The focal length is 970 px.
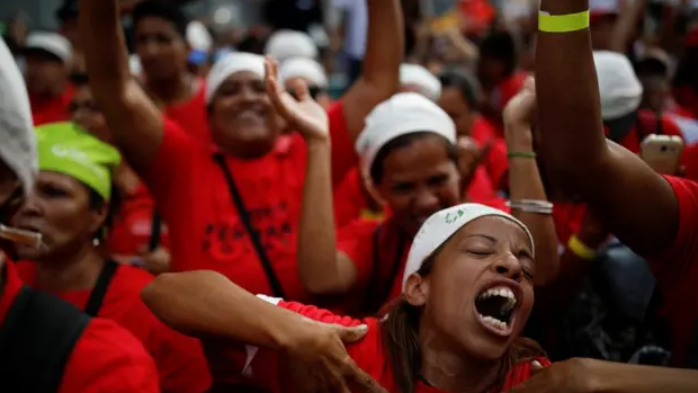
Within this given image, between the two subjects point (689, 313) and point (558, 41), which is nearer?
point (558, 41)

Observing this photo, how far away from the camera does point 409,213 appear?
3.33 metres

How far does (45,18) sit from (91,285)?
35.2ft

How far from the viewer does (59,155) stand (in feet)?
11.3

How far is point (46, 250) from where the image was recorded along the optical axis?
3358 millimetres

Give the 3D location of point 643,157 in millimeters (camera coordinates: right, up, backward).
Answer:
(977, 131, -3216)

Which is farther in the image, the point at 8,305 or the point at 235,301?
the point at 235,301

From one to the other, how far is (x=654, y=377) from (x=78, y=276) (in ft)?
6.56

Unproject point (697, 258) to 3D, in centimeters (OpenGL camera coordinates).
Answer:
(88, -16, -244)

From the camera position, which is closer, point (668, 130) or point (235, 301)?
point (235, 301)

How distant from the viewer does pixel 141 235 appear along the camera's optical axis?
4.75 m

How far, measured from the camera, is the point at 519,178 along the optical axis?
314cm

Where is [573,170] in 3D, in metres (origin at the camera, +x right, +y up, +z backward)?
(0.52, 0.06, -2.23)

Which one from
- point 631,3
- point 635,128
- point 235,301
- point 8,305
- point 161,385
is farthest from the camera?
point 631,3

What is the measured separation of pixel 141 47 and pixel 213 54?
494cm

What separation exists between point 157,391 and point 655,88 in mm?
4873

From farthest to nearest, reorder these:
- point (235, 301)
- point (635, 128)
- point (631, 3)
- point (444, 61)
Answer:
1. point (444, 61)
2. point (631, 3)
3. point (635, 128)
4. point (235, 301)

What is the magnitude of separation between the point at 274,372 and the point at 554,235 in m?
1.08

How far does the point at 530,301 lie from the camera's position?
2.54m

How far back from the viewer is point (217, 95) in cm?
408

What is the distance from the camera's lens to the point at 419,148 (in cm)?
341

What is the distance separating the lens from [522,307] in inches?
99.1

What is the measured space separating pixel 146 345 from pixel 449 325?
1.13 metres
